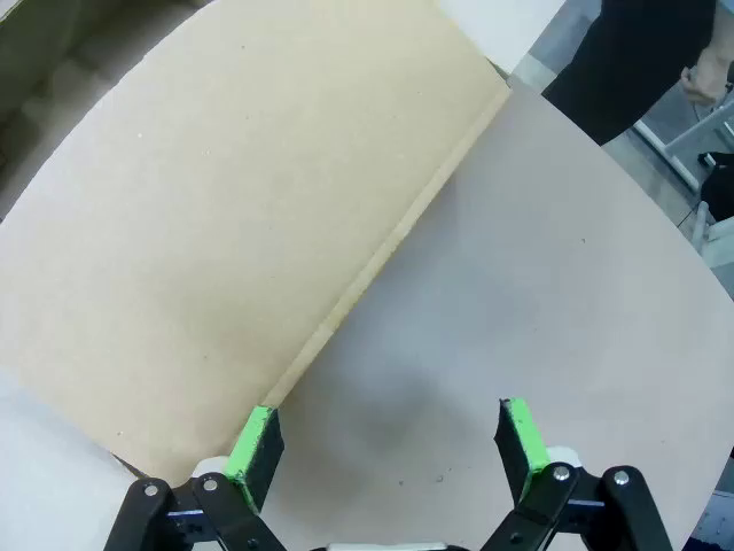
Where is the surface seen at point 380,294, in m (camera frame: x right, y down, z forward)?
(0.008, 0.006, 0.266)

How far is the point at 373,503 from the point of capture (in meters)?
0.24

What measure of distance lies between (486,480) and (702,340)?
252 millimetres

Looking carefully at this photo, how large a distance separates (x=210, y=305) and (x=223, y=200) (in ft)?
0.12

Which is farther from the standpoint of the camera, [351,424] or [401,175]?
[351,424]

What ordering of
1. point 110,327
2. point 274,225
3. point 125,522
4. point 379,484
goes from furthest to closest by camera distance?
point 379,484 → point 274,225 → point 110,327 → point 125,522

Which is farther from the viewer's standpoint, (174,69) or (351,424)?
(351,424)

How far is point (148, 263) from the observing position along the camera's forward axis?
12.3cm

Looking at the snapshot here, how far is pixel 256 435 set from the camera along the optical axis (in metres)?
0.12

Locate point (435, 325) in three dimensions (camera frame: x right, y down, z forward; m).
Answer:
(0.044, 0.026, 0.267)

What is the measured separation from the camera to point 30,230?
104 millimetres

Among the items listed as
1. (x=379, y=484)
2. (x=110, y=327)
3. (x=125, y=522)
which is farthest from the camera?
(x=379, y=484)

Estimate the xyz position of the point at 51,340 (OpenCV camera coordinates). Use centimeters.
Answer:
(-10.5, 1.8, 10.9)

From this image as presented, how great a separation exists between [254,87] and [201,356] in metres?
0.10

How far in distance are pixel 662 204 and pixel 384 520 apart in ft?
5.88

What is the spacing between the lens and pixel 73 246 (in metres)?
0.11

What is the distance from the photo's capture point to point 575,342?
27.8cm

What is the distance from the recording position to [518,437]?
0.362ft

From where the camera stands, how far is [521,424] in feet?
0.38

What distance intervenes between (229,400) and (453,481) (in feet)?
0.59

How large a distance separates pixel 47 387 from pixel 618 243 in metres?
0.38

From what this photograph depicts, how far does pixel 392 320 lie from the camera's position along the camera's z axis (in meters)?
0.26

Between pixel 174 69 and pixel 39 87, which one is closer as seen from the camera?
pixel 174 69
